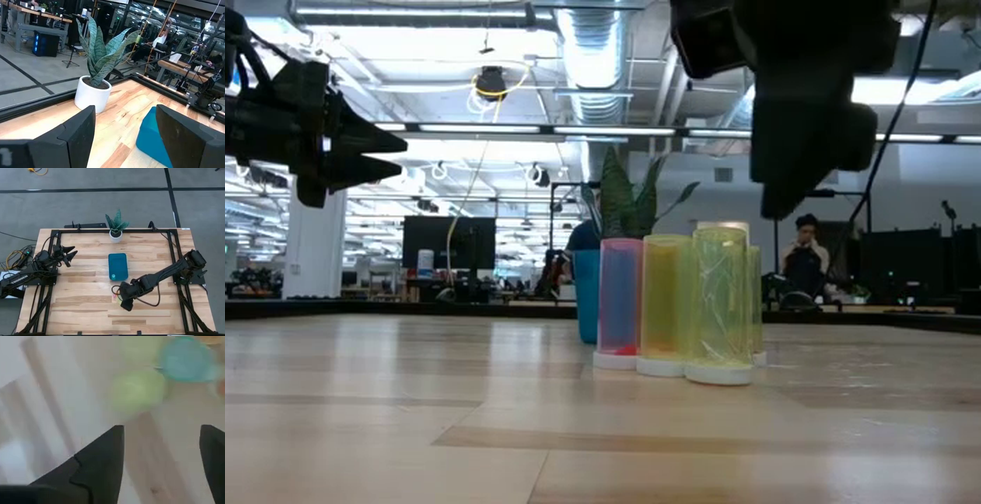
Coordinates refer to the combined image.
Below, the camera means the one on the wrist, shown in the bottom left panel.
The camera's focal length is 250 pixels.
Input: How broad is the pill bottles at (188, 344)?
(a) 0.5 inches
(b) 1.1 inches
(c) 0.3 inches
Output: b
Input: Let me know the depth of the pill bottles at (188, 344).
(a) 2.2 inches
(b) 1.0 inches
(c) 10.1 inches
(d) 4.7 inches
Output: d
